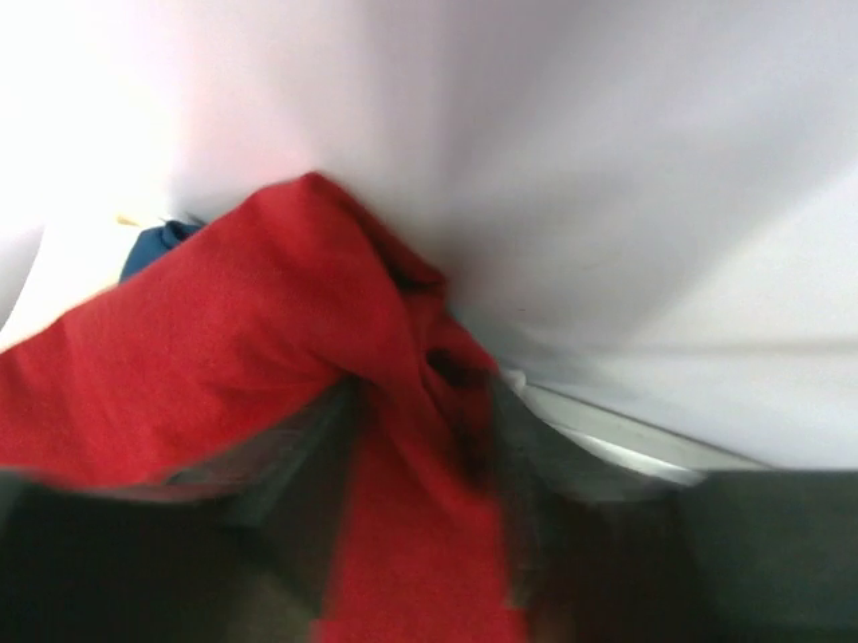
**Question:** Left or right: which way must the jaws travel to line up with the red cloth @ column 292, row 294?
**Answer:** For the red cloth, it's left.

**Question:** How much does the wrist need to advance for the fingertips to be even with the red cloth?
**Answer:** 1.0cm more.

